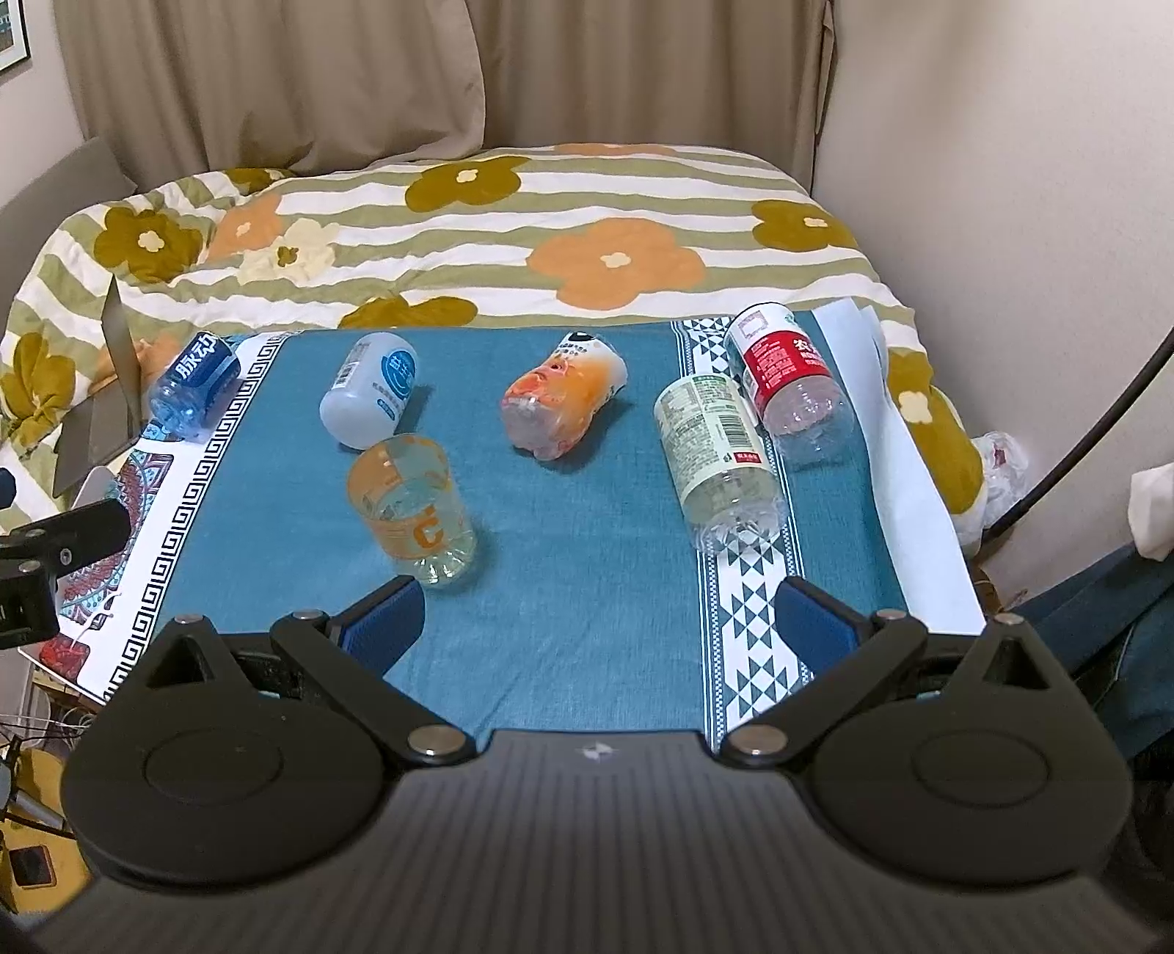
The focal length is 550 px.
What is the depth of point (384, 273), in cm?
88.9
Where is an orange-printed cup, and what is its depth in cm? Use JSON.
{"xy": [566, 397], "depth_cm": 35.3}
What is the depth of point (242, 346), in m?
0.482
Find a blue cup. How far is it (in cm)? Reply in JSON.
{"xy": [195, 386], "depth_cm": 38.2}
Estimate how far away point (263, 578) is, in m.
0.323
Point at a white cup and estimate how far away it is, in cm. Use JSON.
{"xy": [371, 390], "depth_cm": 35.9}
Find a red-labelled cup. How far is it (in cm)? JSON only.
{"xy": [789, 379], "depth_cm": 35.7}
